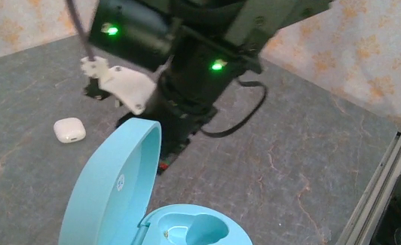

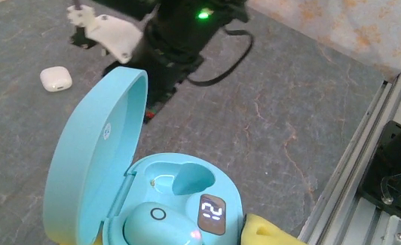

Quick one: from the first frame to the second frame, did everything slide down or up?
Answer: Up
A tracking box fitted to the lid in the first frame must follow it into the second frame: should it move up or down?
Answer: Up
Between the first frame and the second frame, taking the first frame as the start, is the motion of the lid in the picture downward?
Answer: No
